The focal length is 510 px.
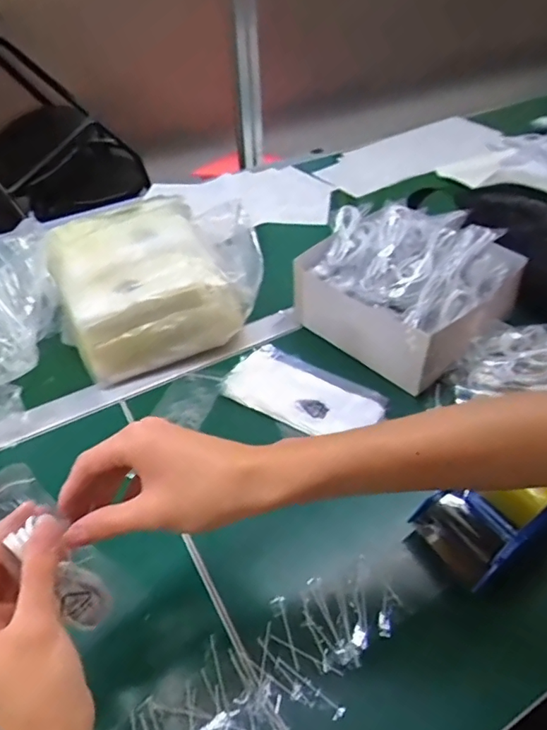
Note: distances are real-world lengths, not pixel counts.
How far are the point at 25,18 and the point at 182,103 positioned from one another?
0.573m

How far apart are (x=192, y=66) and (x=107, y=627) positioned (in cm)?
132.8

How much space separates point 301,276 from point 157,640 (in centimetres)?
41.0

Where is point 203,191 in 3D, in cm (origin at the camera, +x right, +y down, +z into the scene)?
(-14.4, -35.7, 105.1)

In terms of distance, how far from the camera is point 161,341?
0.592 metres

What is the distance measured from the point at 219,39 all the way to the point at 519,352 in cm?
103.9

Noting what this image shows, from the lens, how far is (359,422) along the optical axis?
1.801ft

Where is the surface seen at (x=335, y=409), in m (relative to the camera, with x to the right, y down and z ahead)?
(0.067, 0.048, 0.557)

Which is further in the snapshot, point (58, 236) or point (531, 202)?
point (531, 202)

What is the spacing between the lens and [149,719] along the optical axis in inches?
14.57

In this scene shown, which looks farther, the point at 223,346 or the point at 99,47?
the point at 99,47

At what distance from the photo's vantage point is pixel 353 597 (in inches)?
16.46

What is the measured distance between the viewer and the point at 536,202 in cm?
72.3

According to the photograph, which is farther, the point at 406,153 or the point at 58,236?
the point at 406,153

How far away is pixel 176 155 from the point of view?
1.610 metres

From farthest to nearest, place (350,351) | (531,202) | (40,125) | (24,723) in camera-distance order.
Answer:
(40,125), (531,202), (350,351), (24,723)

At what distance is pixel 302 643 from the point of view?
0.406 metres

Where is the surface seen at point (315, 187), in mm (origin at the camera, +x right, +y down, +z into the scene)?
(84, -351, 1012)

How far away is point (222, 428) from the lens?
1.955ft

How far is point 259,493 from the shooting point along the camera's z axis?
311 millimetres

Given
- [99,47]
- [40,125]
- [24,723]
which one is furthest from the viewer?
[40,125]

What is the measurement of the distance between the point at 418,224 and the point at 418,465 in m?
0.371

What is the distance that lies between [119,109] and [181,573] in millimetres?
1540
